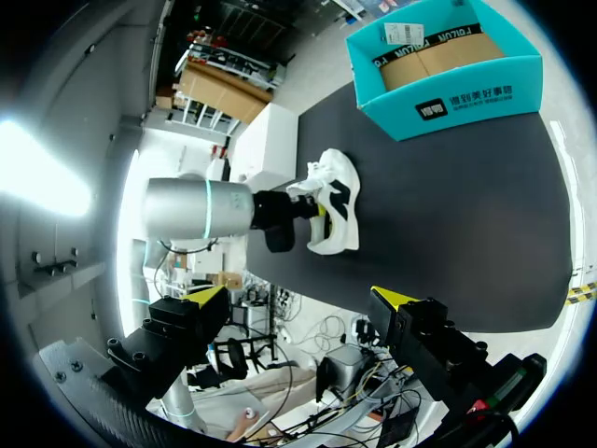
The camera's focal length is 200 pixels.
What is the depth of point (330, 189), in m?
0.465
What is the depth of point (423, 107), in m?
0.266
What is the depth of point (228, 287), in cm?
276.0
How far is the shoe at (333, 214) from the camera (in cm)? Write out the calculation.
Physical span ~ 24.0 cm
Opposite edges: (314, 162), (347, 249)
Apparent span = sqrt((347 - 314)**2 + (249 - 162)**2) = 93 px
Depth = focal length * physical span / apparent span = 200 * 24.0 / 93 = 51.6 cm
